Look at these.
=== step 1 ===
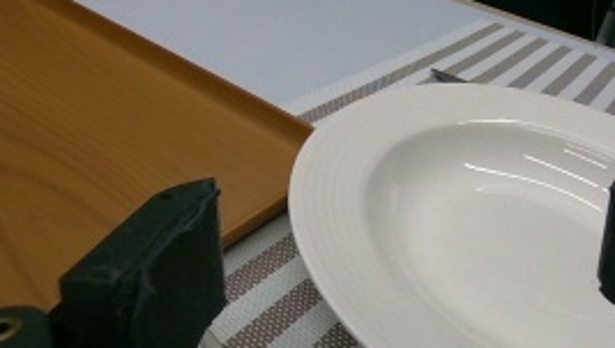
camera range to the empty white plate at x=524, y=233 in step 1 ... 0.215 metres
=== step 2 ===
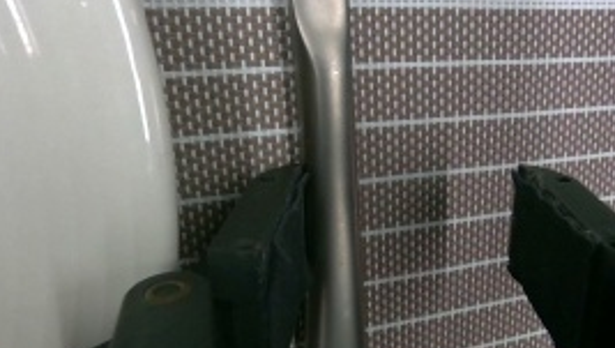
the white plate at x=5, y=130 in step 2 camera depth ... 0.066 metres
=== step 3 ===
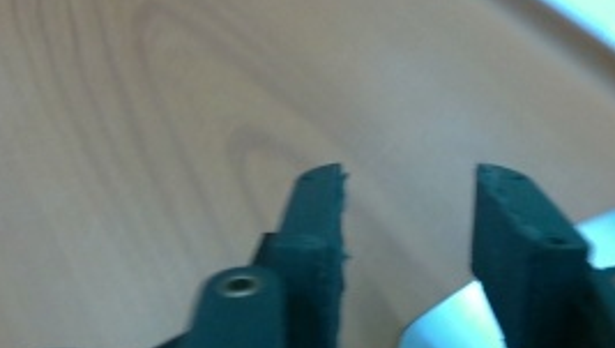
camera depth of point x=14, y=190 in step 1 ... 0.226 metres
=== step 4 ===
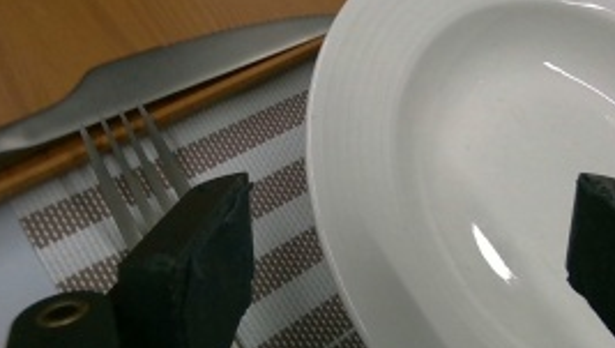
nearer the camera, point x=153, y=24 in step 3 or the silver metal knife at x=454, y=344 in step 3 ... the silver metal knife at x=454, y=344 in step 3
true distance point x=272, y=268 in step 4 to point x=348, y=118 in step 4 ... 0.052 metres
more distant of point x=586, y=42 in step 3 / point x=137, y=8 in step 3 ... point x=137, y=8 in step 3
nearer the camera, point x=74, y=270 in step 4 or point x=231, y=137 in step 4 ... point x=74, y=270 in step 4
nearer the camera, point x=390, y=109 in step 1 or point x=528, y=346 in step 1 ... point x=528, y=346 in step 1
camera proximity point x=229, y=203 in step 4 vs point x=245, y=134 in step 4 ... point x=229, y=203 in step 4
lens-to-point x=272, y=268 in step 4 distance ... 0.158 metres
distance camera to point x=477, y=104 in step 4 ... 0.187 metres
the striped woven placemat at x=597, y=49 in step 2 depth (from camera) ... 0.118 metres
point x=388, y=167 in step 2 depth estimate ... 0.112 metres
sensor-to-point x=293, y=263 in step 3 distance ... 0.074 metres
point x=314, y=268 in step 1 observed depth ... 0.155 metres
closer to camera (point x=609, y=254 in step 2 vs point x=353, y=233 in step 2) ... point x=609, y=254 in step 2
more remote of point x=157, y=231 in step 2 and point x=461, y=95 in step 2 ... point x=461, y=95 in step 2
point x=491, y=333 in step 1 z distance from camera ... 0.172 metres
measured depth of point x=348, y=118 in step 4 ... 0.146 metres
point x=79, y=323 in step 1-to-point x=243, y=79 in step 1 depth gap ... 0.271 metres
